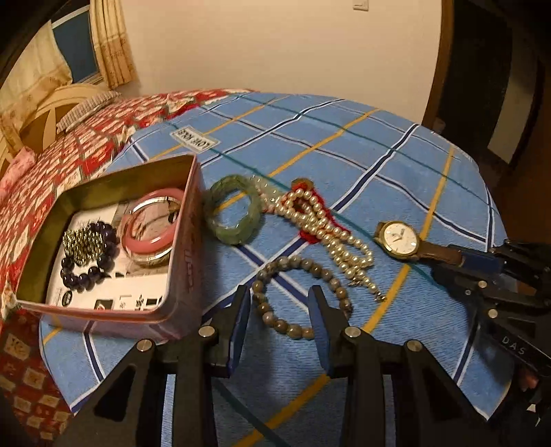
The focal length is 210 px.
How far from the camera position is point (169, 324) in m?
0.095

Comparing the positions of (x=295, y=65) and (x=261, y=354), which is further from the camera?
(x=295, y=65)

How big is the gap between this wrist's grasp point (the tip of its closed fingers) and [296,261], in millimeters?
29

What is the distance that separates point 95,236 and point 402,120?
0.484 m

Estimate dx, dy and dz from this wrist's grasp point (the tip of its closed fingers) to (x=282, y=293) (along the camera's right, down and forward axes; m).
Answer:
(0.004, 0.003, 0.008)

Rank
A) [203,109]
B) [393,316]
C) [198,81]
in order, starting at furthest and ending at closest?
[198,81] > [203,109] > [393,316]

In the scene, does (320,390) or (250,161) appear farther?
(250,161)

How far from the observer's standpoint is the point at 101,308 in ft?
0.395

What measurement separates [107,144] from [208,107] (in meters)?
0.255

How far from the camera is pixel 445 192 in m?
0.188

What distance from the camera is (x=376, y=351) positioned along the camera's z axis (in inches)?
2.41

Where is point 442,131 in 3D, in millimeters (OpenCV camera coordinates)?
(1478, -948, 1294)

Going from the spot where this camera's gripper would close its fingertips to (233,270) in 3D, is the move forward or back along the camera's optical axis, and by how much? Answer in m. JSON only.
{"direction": "forward", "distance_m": 0.020}

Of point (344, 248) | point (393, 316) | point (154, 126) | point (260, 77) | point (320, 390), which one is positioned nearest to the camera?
point (320, 390)

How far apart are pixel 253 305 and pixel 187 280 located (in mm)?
45

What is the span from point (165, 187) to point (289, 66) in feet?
4.526

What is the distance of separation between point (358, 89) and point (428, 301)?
1.288 metres

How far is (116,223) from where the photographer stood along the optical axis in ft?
0.585

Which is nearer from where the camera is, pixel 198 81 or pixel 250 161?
pixel 250 161

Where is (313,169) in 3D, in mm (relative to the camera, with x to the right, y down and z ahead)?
(39, -73, 219)

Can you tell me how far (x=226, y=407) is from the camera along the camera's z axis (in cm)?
8.9

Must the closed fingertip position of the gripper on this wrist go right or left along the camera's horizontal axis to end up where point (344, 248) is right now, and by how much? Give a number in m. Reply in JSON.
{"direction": "right", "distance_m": 0.050}

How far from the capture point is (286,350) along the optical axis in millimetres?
113

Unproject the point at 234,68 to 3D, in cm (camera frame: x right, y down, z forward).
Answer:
(-34.3, -132.1, 124.8)

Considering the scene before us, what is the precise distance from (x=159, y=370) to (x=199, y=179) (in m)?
0.155

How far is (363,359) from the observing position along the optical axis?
0.059 meters

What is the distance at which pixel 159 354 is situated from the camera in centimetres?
6.4
